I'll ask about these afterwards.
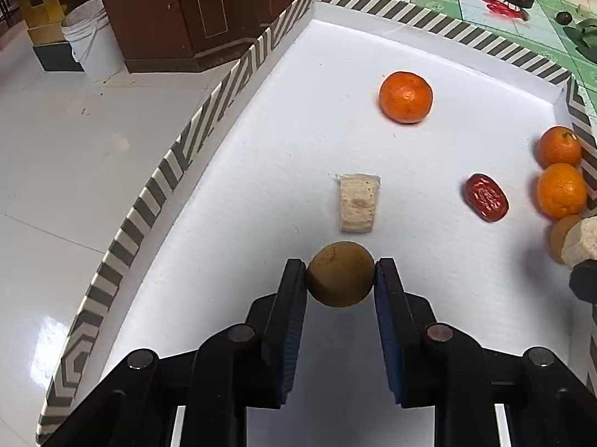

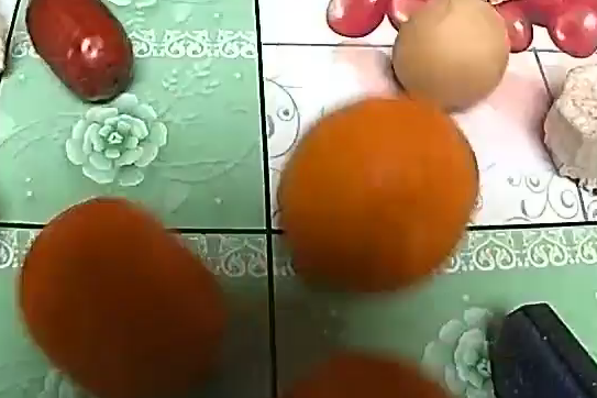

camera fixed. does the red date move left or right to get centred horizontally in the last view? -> Right.
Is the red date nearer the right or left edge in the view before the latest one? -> Right.
